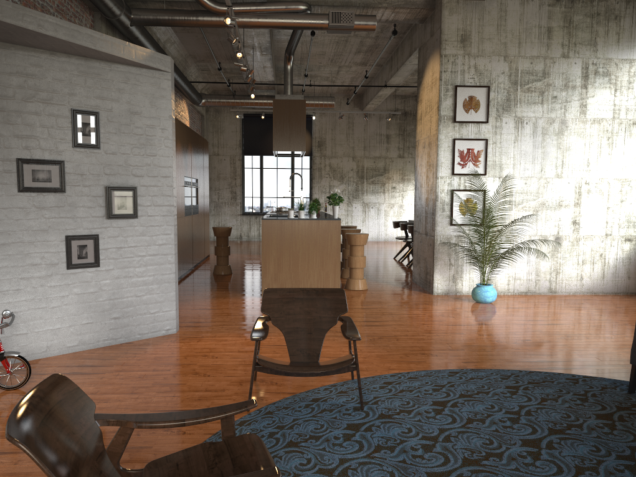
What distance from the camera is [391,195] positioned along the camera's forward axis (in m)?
20.2

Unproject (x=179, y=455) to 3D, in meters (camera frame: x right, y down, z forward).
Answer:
(-0.67, 1.05, 2.64)

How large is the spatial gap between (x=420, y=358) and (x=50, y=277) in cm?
373

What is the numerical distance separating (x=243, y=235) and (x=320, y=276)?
38.0ft

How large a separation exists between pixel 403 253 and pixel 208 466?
1361 centimetres

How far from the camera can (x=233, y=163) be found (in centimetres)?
1977

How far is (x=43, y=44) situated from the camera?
5087 mm

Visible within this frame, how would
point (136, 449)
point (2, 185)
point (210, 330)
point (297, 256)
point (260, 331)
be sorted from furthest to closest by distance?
point (297, 256) > point (210, 330) > point (2, 185) > point (260, 331) > point (136, 449)

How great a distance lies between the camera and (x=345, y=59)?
14930mm

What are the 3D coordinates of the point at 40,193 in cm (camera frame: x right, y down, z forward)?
(-265, -42, 529)

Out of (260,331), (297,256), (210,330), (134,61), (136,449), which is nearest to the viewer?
(136,449)

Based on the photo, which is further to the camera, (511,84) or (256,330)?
(511,84)

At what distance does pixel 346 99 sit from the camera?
19820 millimetres

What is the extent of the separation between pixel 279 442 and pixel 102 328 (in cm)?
304

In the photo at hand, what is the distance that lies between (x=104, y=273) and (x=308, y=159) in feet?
48.1

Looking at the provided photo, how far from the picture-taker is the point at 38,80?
5234 millimetres

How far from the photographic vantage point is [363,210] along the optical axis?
20.2 m

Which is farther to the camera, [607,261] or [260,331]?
[607,261]

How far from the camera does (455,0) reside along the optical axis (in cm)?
877

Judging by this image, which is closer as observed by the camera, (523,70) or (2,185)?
(2,185)

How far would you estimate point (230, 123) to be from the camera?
773 inches

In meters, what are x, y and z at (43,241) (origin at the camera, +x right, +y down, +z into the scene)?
(-2.65, 0.03, 5.33)

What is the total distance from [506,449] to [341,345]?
264 cm
